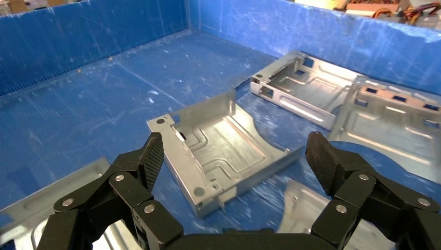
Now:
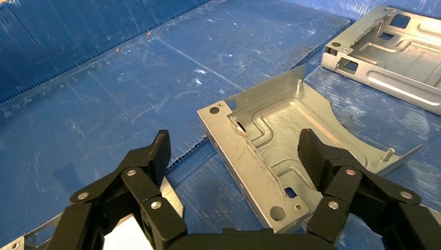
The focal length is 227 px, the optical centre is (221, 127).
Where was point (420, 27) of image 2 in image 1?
[320, 68]
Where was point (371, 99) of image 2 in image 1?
[283, 116]
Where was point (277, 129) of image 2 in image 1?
[211, 138]
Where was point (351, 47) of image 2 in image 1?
[270, 78]
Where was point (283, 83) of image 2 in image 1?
[218, 102]
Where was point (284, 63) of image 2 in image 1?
[222, 89]
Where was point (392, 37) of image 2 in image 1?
[303, 74]
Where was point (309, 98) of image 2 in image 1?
[238, 115]
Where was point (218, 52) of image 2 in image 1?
[170, 78]
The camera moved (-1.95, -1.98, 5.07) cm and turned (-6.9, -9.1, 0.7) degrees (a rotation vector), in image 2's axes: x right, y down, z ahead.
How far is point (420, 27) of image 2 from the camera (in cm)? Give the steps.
Same point in image 1: (320, 68)
Lens distortion: small
Corrected for the turn = (320, 68) rotated by (6.9, 9.1, -0.7) degrees = (371, 29)
Parallax in x = 371 − 420 = -49 px
Pixels from centre = 371 − 221 = 150 px
Depth = (focal length × move right − pixels from centre × move ahead) / parallax = (227 × (-1.95) − 150 × 5.07) / (-49) = (-442.65 − 760.5) / (-49) = -1203.15 / (-49) = 24.6 cm
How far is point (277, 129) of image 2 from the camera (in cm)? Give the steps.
Same point in image 1: (211, 138)
Lens distortion: small
Corrected for the turn = (211, 138) rotated by (6.9, 9.1, -0.7) degrees = (247, 110)
Parallax in x = 247 − 277 = -30 px
Pixels from centre = 247 − 221 = 26 px
Depth = (focal length × move right − pixels from centre × move ahead) / parallax = (227 × (-1.95) − 26 × 5.07) / (-30) = (-442.65 − 131.82) / (-30) = -574.47 / (-30) = 19.1 cm
